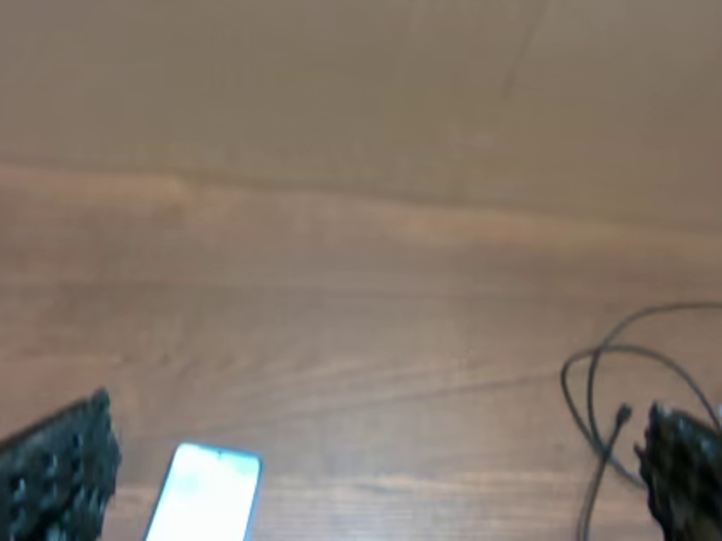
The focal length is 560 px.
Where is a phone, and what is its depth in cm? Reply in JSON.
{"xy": [214, 478], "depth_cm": 46.4}
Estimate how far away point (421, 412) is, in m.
0.562
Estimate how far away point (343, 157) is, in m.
0.719
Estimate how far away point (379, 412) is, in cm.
55.1
